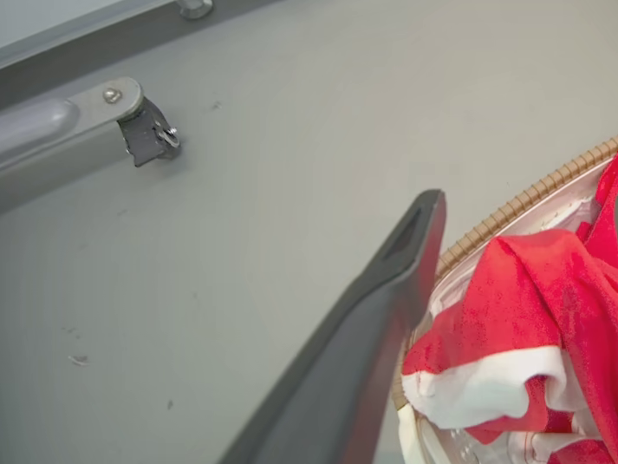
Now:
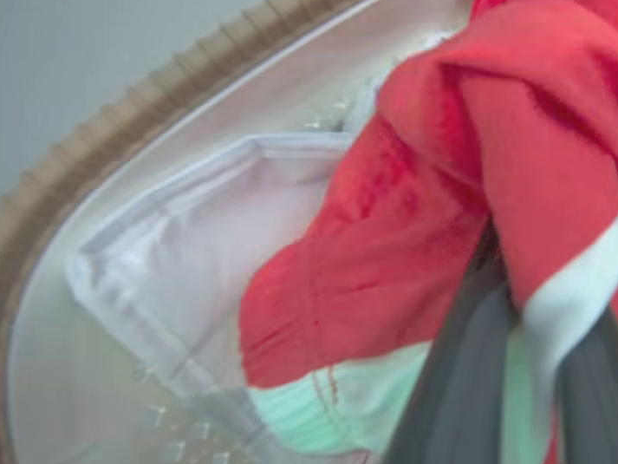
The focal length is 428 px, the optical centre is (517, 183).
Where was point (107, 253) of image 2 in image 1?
[432, 304]
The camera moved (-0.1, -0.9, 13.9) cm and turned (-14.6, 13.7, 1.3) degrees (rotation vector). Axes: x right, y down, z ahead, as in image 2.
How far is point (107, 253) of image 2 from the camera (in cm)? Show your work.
In image 1: (432, 304)
Lens distortion: too large to triangulate
Depth by eye ≈ 11.2 cm
